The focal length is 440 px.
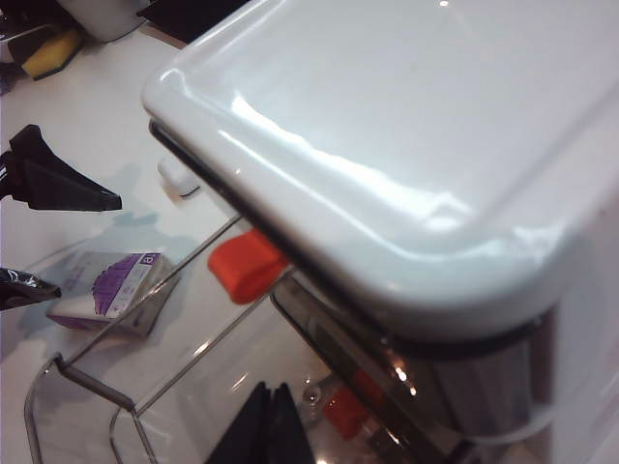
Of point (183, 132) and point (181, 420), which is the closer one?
point (183, 132)

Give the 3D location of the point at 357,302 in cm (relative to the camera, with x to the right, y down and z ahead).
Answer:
(0.6, 1.0, 6.3)

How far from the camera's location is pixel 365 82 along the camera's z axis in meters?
0.09

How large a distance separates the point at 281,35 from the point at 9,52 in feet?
3.00

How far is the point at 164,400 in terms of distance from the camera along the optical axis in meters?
0.25

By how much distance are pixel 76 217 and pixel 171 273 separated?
0.18 metres

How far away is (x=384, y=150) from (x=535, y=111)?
0.02m

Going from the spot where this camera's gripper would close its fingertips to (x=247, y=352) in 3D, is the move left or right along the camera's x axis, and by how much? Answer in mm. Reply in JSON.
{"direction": "left", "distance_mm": 30}

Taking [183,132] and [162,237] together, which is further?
[162,237]

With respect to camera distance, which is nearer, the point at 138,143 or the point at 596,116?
the point at 596,116

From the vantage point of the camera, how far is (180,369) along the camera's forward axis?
26.4 centimetres

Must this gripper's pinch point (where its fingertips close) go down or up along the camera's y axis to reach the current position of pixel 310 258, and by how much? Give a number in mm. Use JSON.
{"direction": "up", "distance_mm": 33}

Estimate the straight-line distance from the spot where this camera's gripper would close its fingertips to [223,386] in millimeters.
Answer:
163

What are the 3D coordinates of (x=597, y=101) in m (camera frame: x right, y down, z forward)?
(0.041, -0.019, 0.064)

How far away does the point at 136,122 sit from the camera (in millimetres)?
518

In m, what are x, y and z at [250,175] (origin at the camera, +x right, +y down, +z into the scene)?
(-0.012, -0.011, 0.084)

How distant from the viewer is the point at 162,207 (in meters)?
0.38

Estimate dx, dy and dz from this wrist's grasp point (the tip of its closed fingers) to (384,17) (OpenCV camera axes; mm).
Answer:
(26, -89, 11)

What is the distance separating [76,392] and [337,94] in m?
0.28

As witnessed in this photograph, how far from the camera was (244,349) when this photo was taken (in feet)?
0.84

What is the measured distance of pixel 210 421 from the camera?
0.23 meters

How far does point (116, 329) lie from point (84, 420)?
0.181 feet

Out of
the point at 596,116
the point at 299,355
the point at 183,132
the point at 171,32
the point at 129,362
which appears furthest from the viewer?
the point at 171,32

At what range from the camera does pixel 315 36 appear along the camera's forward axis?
113 mm

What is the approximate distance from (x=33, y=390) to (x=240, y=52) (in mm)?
282

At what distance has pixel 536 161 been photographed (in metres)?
0.06

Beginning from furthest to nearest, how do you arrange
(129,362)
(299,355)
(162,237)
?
(162,237) > (129,362) > (299,355)
